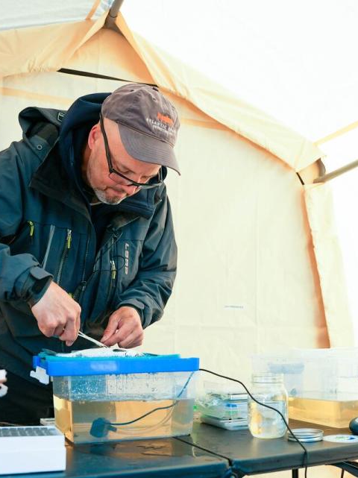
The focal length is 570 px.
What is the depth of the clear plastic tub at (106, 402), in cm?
113.4
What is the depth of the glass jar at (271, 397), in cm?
127.3
